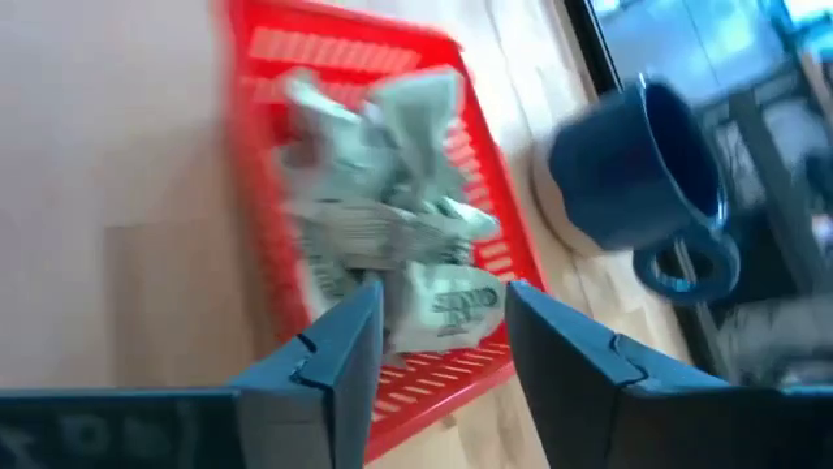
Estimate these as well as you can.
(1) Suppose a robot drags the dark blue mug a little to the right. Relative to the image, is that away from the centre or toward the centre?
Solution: away from the centre
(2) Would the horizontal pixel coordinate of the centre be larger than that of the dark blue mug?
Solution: no
